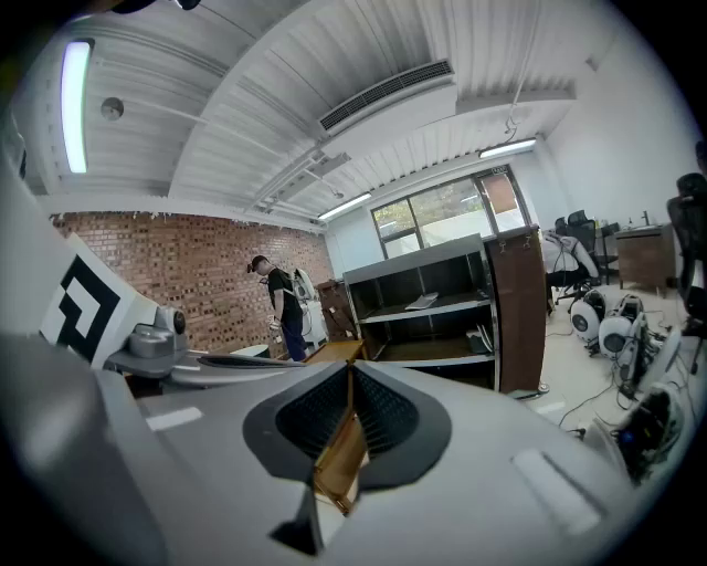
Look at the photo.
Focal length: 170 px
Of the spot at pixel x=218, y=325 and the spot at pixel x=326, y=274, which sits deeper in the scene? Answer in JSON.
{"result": "spot at pixel x=326, y=274"}
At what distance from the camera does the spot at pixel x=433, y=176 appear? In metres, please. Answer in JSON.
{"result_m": 3.09}
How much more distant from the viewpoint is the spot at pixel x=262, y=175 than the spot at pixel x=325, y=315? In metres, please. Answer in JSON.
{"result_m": 1.02}
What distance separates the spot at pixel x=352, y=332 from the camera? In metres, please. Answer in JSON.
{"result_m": 1.03}
